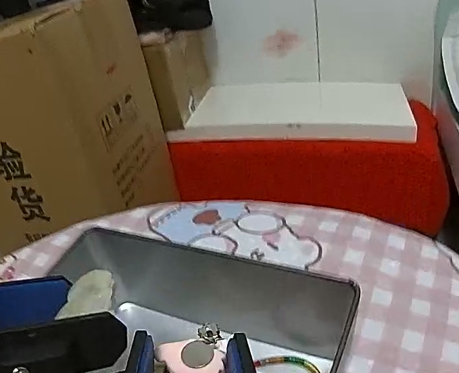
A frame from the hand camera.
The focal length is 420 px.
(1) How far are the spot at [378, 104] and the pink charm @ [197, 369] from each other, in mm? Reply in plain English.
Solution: About 1129 millimeters apart.
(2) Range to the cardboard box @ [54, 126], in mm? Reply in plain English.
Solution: Approximately 733 millimeters.
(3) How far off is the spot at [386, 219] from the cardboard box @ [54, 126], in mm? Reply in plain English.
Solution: Somewhere around 874 millimeters.
